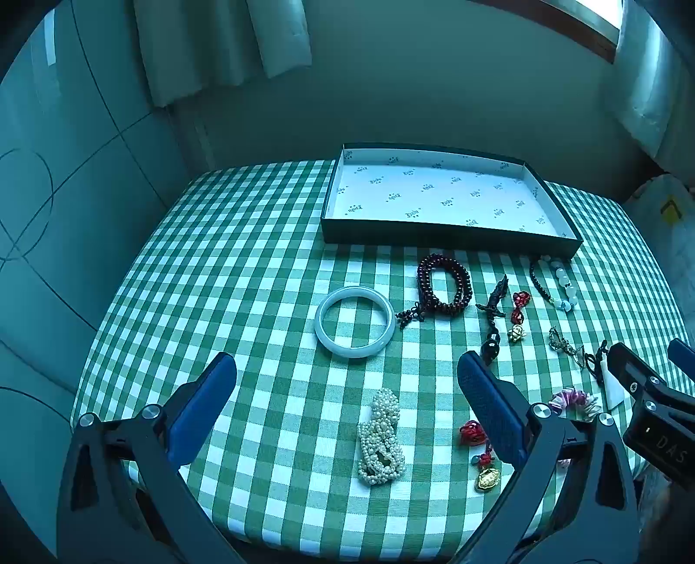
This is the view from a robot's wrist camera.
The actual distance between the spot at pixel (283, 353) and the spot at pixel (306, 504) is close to 12.7 cm.
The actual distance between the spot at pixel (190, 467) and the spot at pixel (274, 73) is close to 54.9 cm.
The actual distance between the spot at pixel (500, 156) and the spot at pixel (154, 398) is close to 58.5 cm.
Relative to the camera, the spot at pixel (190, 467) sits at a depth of 14.9 cm.
